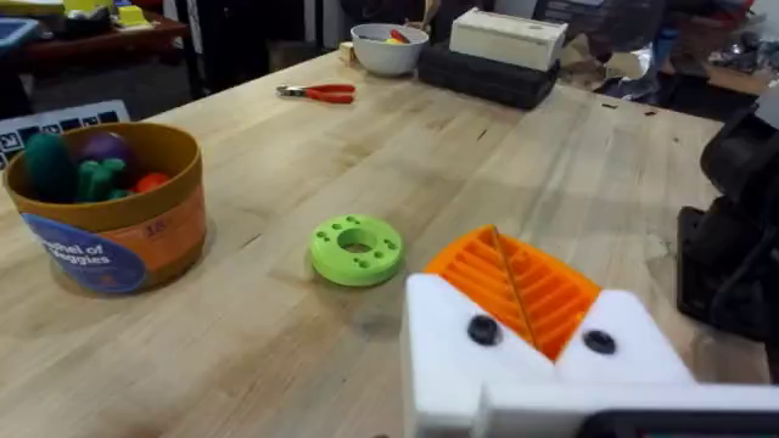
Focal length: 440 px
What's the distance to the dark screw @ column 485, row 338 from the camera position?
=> 10.7 cm
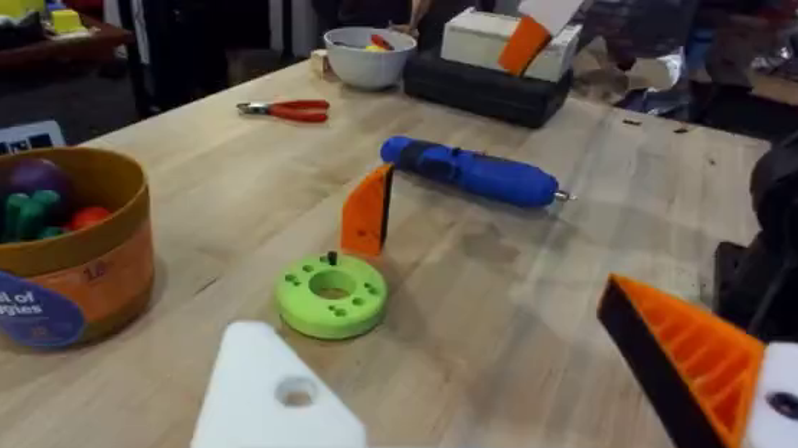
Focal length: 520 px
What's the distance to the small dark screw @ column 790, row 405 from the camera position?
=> 14.1 cm
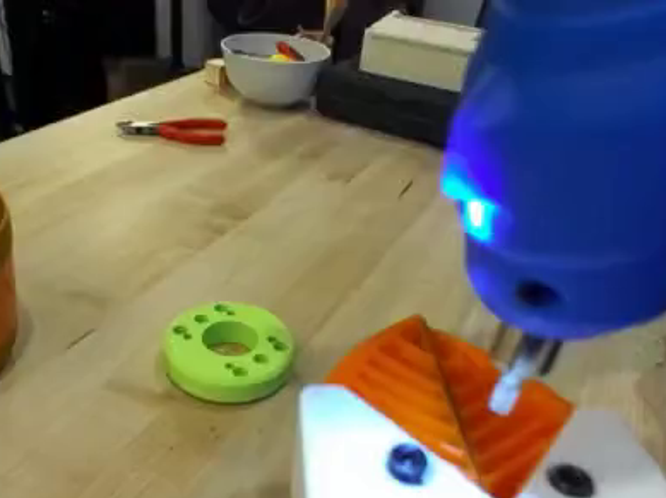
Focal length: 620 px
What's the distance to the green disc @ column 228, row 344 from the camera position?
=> 44.1 cm
